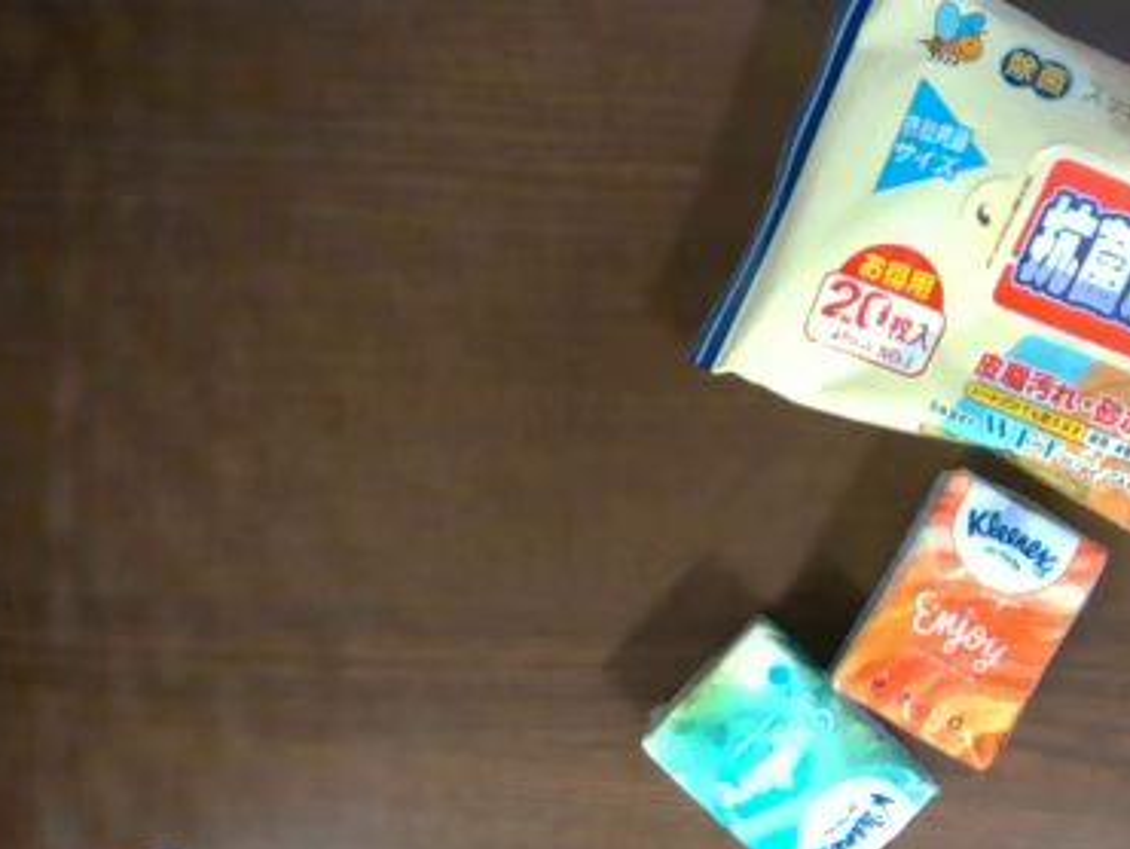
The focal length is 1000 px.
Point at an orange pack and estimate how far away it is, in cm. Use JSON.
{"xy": [994, 575], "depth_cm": 28.6}
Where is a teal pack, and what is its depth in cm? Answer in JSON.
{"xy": [810, 783], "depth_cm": 29.3}
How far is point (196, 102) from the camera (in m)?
0.338
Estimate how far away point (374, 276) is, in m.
0.332
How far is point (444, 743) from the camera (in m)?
0.333
